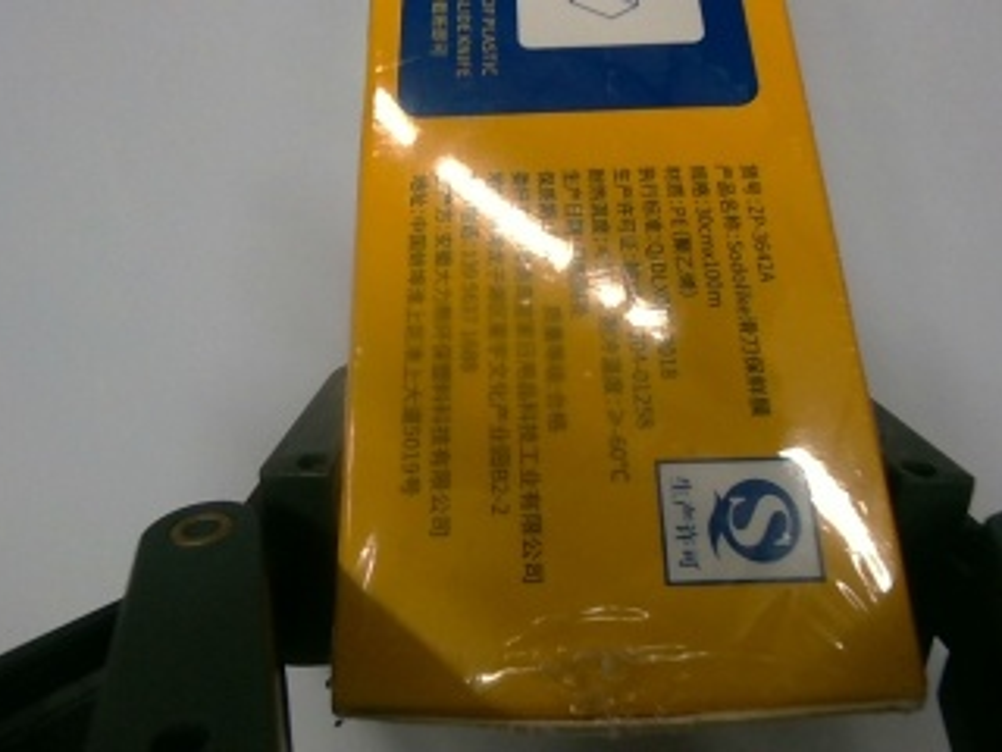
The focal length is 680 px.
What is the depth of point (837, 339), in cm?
7.3
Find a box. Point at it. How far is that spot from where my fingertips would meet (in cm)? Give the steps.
Where the fingertips would meet: at (566, 415), depth ≈ 11.2 cm
Box: at (599, 361), depth ≈ 7.3 cm
Ahead = object depth − fingertip depth = 7.3 − 11.2 = -3.9 cm
Right of the fingertips ≈ 0.0 cm
Down from the fingertips ≈ -0.8 cm
Distance = √(ahead² + right² + down²) = √((-3.9)² + 0.0² + (-0.8)²) = 4.0 cm
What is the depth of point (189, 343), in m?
0.134
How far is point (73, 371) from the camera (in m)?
0.132
